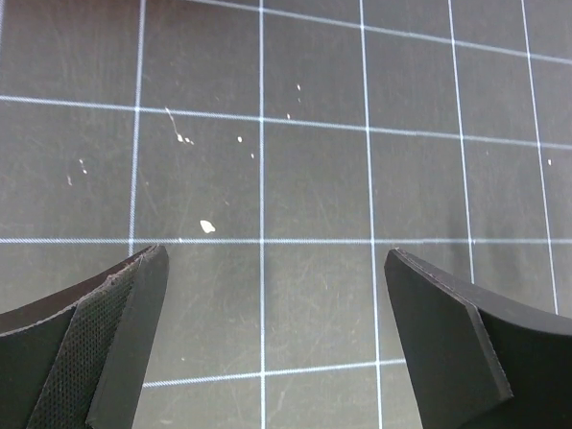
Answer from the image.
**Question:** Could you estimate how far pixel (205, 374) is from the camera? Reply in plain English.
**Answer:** Pixel (205, 374) lies at roughly 29.3 centimetres from the camera.

